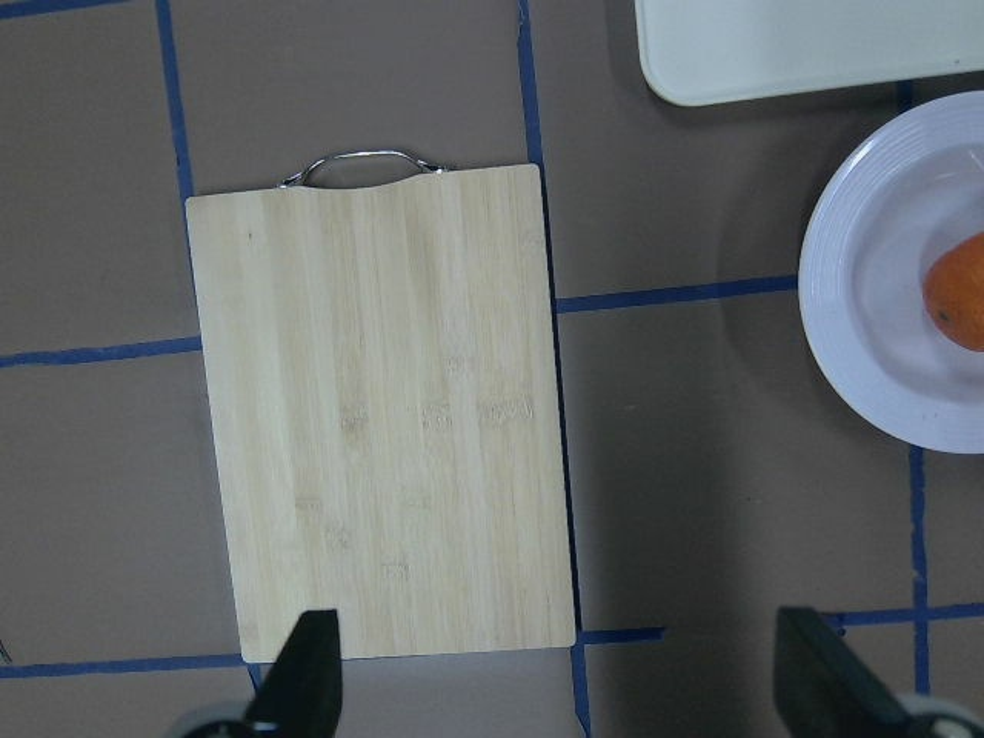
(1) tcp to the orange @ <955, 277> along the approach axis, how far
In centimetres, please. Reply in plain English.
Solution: In the pointing direction, the distance still to close between the jaws and the orange @ <955, 277> is 27.4 centimetres.
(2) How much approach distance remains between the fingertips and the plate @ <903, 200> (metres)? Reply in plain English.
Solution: The gripper's remaining advance to be level with the plate @ <903, 200> is 0.311 metres.
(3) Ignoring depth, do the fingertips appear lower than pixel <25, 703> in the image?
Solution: No.
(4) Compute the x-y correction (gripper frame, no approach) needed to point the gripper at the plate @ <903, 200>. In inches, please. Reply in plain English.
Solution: The alignment correction needed for the plate @ <903, 200> in gripper coordinates is 9.6 inches right and 5.2 inches up.
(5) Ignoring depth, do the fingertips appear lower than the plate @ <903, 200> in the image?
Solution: Yes.
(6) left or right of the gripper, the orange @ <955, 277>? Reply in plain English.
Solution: To line up with the orange @ <955, 277>, the gripper must shift right.
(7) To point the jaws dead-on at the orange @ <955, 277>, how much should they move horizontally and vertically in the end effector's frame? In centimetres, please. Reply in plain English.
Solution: The sideways and vertical offset from the gripper's axis to the orange @ <955, 277> is 25.8 centimetres right and 8.3 centimetres up.
